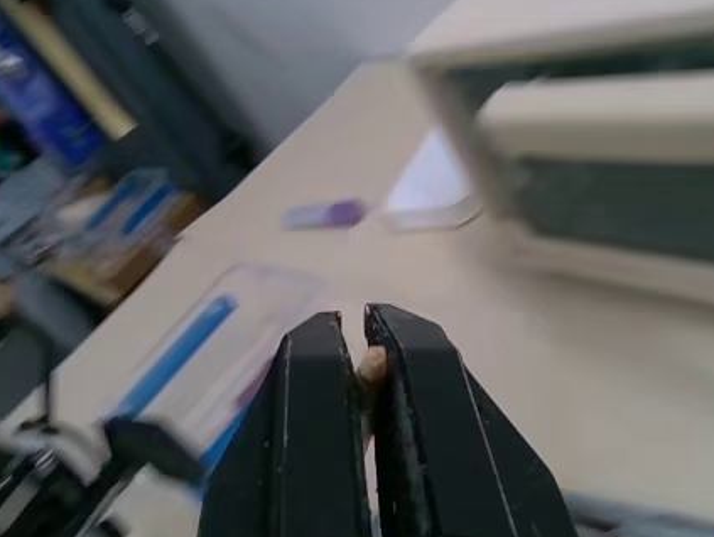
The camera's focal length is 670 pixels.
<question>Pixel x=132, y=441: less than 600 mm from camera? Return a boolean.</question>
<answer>True</answer>
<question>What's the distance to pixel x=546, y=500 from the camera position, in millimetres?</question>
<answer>65 mm</answer>
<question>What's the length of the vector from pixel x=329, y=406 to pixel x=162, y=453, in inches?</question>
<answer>7.9 in</answer>
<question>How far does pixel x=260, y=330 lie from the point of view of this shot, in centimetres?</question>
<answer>62.3 cm</answer>
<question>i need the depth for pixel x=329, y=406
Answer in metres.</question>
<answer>0.070 m</answer>
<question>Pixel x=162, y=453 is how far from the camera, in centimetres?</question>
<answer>24.9 cm</answer>
